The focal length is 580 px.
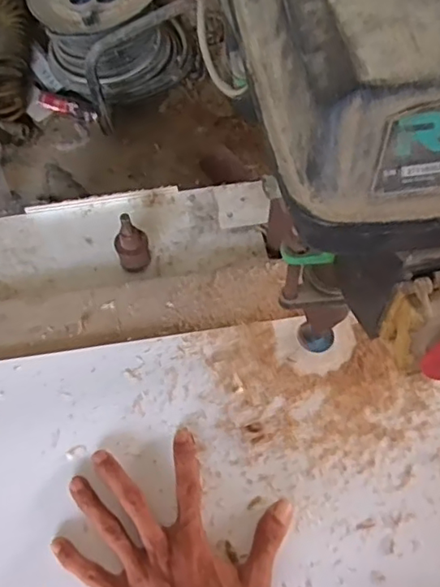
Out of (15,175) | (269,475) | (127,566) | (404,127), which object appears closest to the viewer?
(404,127)

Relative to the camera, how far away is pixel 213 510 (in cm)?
48.6

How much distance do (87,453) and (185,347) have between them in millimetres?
131

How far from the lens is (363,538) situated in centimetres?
47.5

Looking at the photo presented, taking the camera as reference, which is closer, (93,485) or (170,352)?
(93,485)

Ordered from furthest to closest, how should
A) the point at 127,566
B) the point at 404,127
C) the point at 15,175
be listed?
the point at 15,175 → the point at 127,566 → the point at 404,127

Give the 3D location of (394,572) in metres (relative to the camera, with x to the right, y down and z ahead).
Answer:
(0.136, 0.217, 0.464)

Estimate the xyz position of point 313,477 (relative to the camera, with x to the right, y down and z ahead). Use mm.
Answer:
(79, 155, 498)

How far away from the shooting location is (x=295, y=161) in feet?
0.88

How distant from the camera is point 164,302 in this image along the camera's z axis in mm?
589

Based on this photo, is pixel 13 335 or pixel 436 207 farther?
pixel 13 335

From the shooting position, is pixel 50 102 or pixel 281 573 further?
pixel 50 102

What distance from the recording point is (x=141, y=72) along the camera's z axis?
1.00 metres

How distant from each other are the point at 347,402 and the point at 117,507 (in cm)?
22.0

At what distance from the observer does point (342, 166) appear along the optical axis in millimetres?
245

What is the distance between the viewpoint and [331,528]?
0.48m

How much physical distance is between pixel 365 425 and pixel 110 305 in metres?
0.27

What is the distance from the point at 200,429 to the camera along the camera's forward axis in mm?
516

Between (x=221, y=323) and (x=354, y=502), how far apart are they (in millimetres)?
200

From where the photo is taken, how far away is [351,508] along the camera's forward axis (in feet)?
1.59

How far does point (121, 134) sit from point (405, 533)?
0.78 meters

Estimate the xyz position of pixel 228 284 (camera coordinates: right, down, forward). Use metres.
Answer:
(0.008, -0.009, 0.596)

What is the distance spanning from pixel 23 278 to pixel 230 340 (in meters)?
0.24
